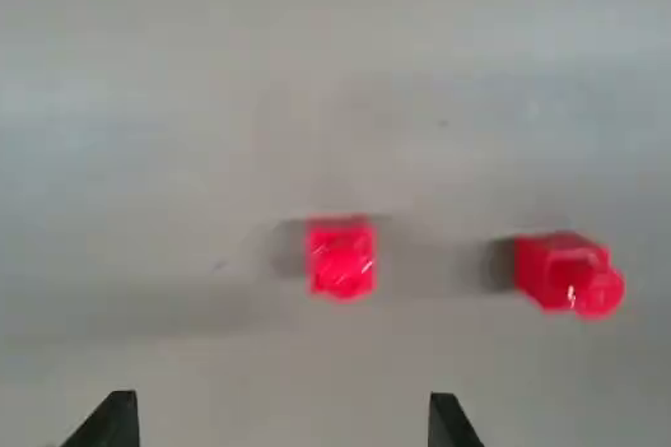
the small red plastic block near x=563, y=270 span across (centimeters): 6
